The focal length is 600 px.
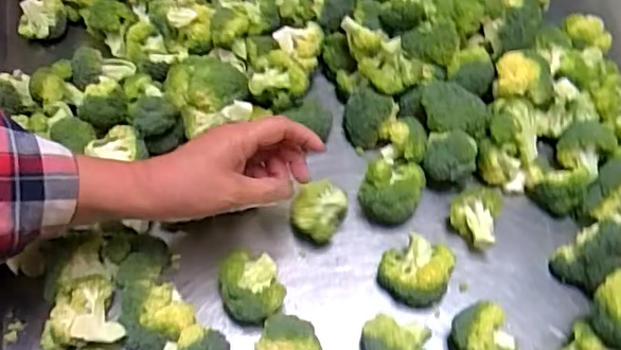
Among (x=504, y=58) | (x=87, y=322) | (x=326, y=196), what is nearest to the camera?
(x=87, y=322)

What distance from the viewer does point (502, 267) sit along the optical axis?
0.526 metres

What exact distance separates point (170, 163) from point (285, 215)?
15.5cm

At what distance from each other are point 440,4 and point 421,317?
0.976ft

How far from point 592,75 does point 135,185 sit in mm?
455

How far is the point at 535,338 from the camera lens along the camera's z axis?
489 mm

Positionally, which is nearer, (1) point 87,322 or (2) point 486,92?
(1) point 87,322

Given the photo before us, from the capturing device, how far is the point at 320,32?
60.3 centimetres

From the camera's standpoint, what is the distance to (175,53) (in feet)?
2.020

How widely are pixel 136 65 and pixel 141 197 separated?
0.224 metres

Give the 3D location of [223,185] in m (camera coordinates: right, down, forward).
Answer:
(-0.061, 0.007, 0.427)

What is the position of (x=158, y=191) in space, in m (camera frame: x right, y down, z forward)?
(-0.105, 0.011, 0.422)

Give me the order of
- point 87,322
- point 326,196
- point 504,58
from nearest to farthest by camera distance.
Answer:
1. point 87,322
2. point 326,196
3. point 504,58

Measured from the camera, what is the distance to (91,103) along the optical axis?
540 mm

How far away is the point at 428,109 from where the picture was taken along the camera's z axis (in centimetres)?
54.4

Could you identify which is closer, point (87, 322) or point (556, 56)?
point (87, 322)

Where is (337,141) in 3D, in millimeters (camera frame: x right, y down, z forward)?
(27, -33, 598)

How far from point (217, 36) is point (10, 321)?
30.3cm

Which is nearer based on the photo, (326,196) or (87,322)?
(87,322)

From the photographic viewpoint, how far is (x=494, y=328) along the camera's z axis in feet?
1.498

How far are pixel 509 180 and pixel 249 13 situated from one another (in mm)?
299

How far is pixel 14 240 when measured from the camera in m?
0.391

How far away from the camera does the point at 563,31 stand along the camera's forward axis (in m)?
0.627
